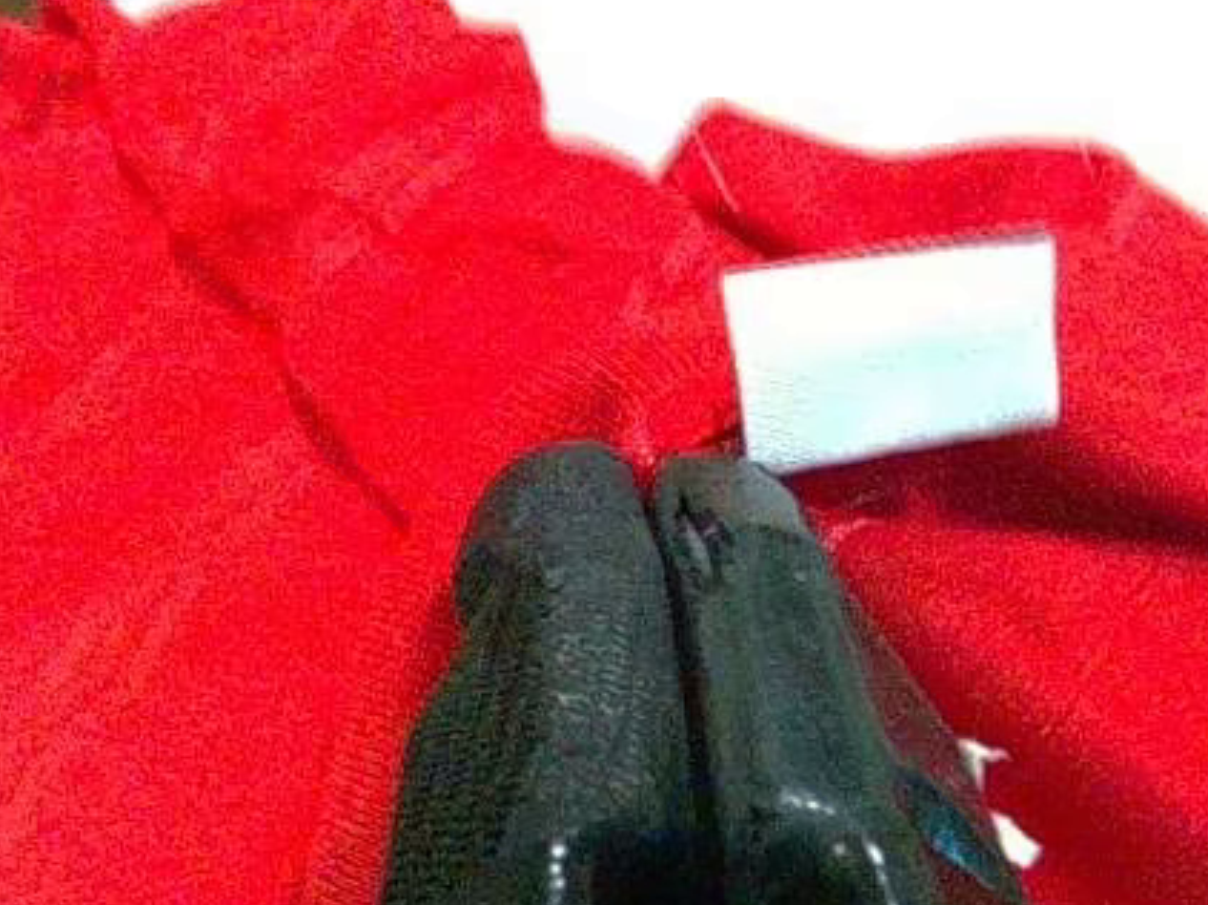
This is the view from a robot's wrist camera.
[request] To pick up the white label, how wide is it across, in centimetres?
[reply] 1.7 cm.
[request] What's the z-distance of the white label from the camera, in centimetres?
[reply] 9.7 cm.
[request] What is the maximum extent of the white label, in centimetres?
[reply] 2.9 cm.
